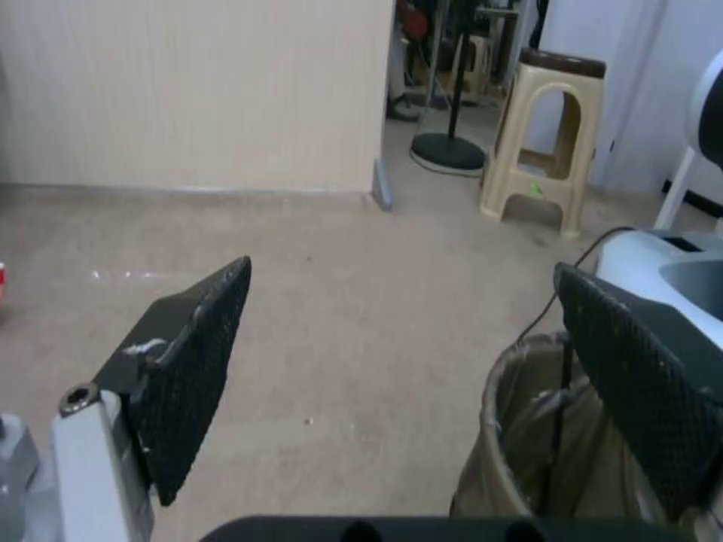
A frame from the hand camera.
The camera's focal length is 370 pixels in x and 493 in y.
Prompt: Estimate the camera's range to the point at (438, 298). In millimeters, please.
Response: 950

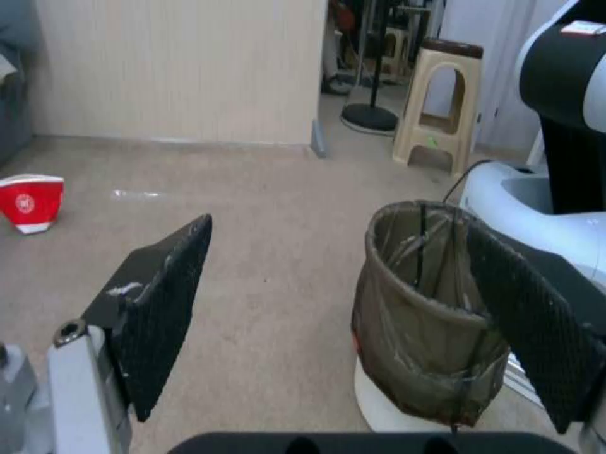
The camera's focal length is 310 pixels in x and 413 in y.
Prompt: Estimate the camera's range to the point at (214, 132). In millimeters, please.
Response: 1423

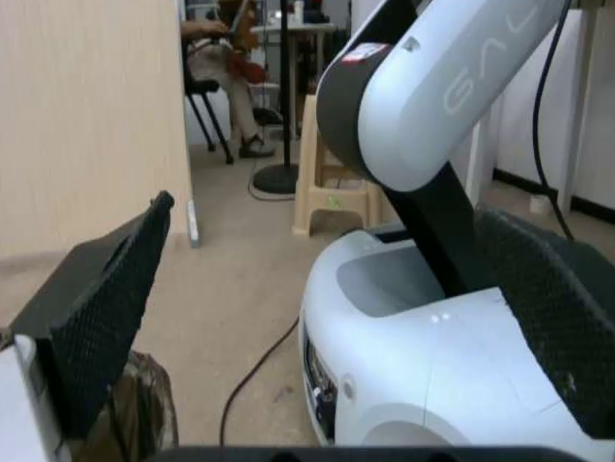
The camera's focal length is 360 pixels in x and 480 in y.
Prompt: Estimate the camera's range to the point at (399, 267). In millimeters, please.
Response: 700

